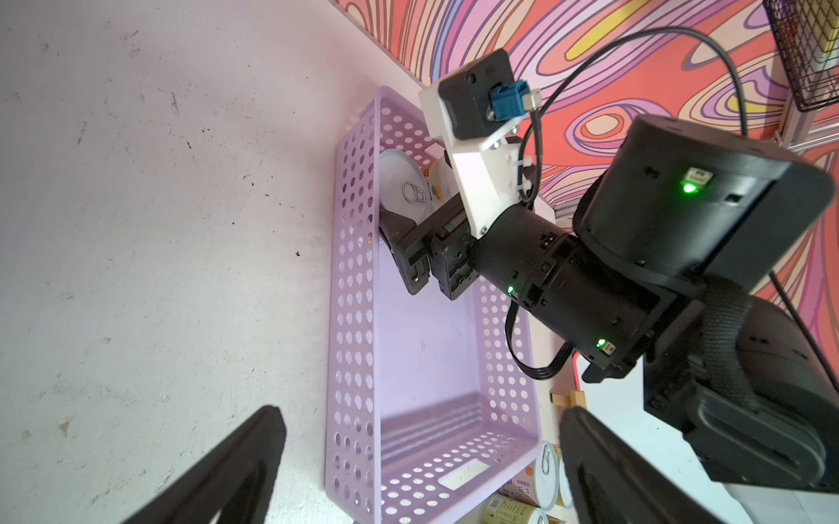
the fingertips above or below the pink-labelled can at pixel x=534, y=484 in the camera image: above
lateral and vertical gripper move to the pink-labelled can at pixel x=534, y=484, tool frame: 5.6 in right; 12.5 in down
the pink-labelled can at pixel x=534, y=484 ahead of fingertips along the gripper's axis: 5.7 in
